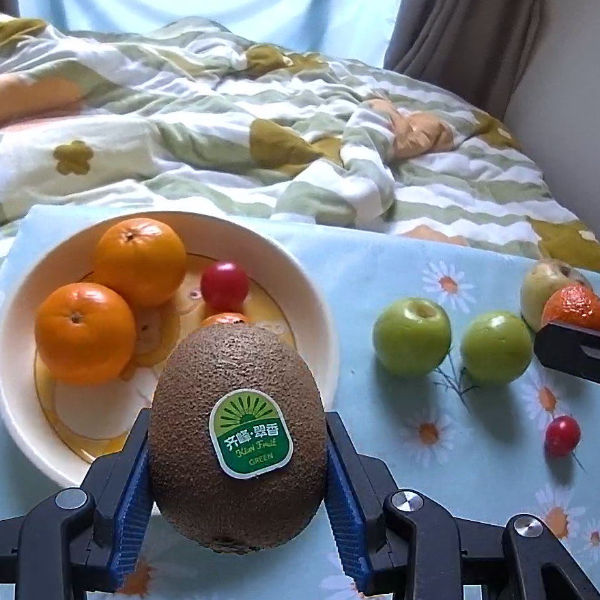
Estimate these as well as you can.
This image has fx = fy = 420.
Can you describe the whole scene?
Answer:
A black gripper with blue pads holds a brown kiwi over a table covered with a light blue daisy-print cloth. A pale round dish on the left holds oranges and a small red round item, while two green fruits and a few other items sit on the right. Behind the table is a rumpled striped and floral quilt, with curtains at the back.
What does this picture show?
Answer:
A gripper is holding a kiwi above a table of assorted fruit, with a patterned quilt in the background.
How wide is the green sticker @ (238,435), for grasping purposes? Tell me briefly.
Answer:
The green sticker @ (238,435): about 18mm.
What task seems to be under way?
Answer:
Picking up and moving fruit
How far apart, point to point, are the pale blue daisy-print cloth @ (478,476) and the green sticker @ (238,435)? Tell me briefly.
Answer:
~224mm
